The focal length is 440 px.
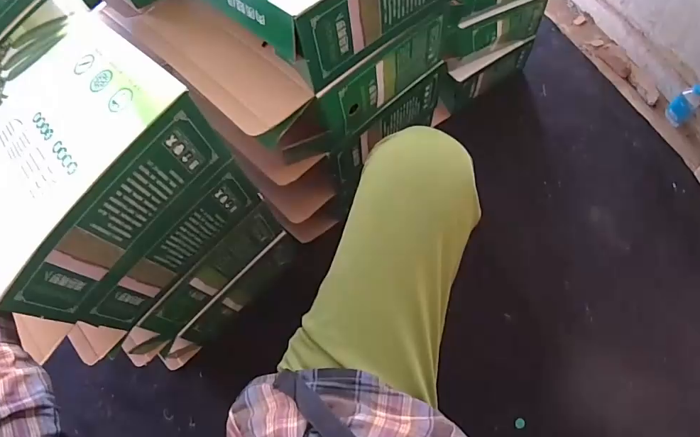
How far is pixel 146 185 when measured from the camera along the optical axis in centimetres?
38.3

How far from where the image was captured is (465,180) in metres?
0.452

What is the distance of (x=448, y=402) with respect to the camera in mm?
753

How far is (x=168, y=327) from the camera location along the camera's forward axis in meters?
0.630

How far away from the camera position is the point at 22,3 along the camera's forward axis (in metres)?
0.422

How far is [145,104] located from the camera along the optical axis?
0.345 m

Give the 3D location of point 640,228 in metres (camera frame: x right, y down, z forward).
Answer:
(0.681, -0.009, 0.856)

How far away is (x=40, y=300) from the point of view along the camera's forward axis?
0.345 meters

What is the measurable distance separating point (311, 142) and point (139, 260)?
10.68 inches

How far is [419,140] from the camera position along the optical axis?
44.4 centimetres

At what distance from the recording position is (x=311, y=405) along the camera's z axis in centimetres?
38.0

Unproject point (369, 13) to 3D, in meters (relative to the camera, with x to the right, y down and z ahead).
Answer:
(0.028, -0.234, 0.457)

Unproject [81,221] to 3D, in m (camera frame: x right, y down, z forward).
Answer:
(-0.238, -0.005, 0.339)

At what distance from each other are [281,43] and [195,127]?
0.130m
